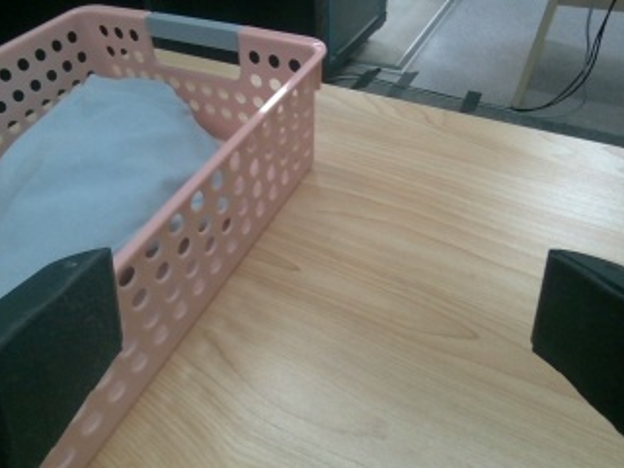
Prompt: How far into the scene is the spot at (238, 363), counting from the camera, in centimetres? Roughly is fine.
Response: The camera is 21 centimetres from the spot at (238, 363).

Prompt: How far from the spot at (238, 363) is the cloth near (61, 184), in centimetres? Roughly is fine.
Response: About 13 centimetres apart.

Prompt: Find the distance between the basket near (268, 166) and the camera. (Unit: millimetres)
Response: I'd say 234 millimetres.

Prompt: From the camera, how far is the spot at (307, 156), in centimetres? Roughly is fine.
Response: The spot at (307, 156) sits about 28 centimetres away.

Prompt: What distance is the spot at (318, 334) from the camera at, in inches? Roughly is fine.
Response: 8 inches, roughly.

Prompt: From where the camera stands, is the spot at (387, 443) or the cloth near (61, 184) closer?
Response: The spot at (387, 443), it seems.

